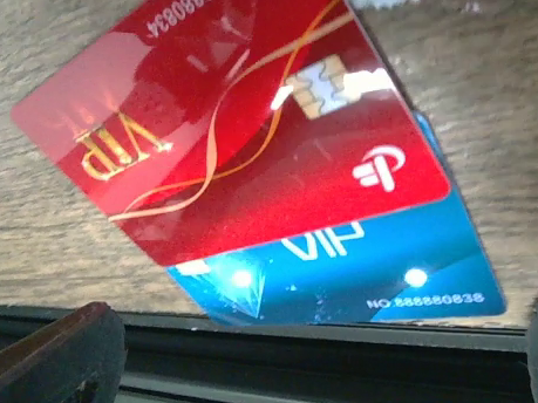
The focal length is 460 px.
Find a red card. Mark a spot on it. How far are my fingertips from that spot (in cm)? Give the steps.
Where the fingertips would meet: at (326, 331), depth ≈ 9.5 cm
Red card: at (236, 118), depth ≈ 8.5 cm
Ahead = object depth - fingertip depth = 8.5 - 9.5 = -1.0 cm
Right of the fingertips ≈ -1.7 cm
Down from the fingertips ≈ -4.3 cm
Distance = √(ahead² + right² + down²) = √((-1.0)² + (-1.7)² + (-4.3)²) = 4.7 cm
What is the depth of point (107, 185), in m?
0.11
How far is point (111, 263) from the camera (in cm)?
13.7
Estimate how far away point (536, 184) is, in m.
0.07
